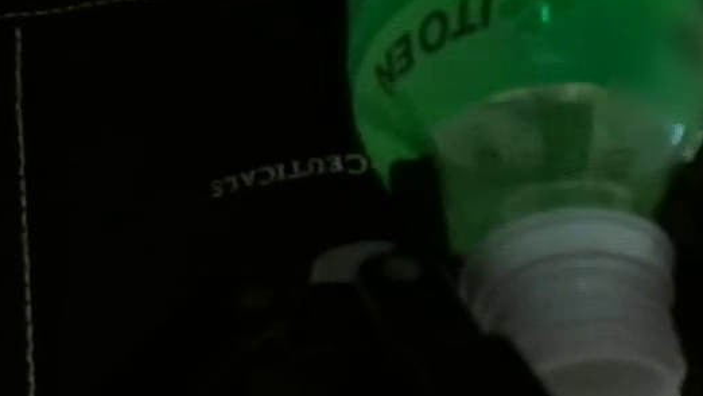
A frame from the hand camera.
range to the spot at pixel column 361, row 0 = 7.1 inches
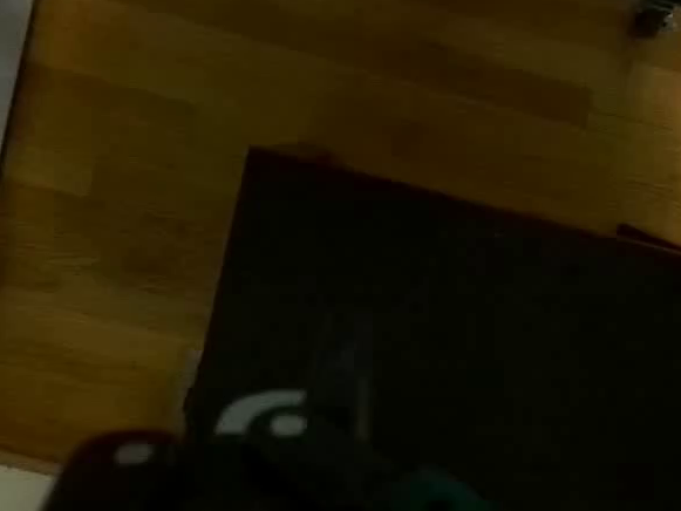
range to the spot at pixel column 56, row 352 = 53.2 inches
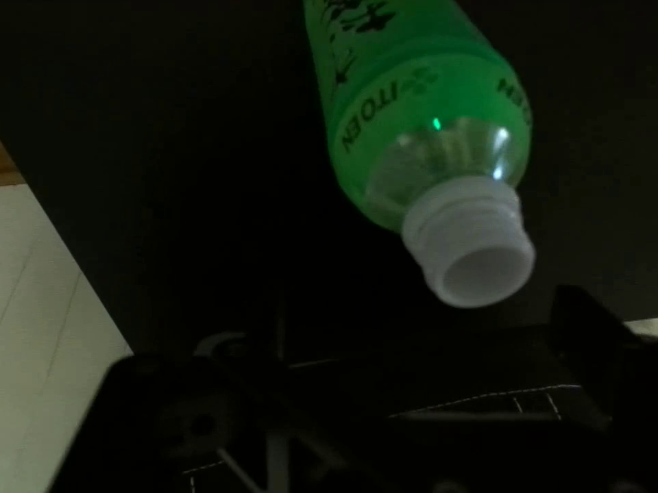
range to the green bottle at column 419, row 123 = 6.0 inches
